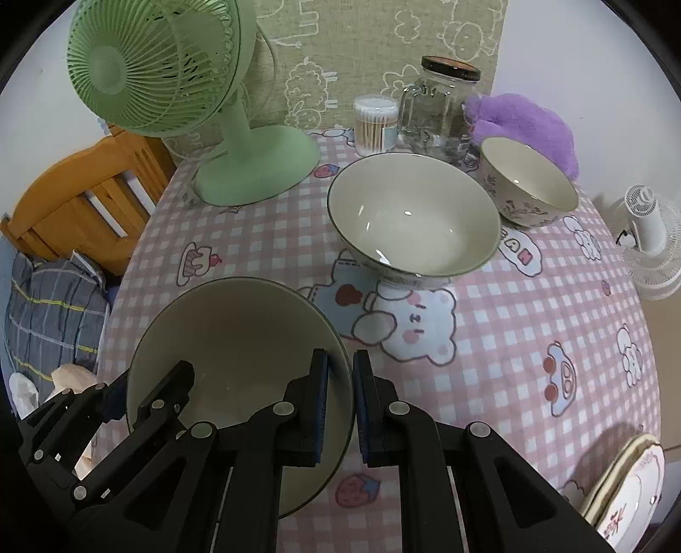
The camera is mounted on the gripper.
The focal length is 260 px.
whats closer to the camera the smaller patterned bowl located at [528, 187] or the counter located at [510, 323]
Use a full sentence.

Measured from the camera, the closer of the smaller patterned bowl located at [528, 187] and the counter located at [510, 323] is the counter.

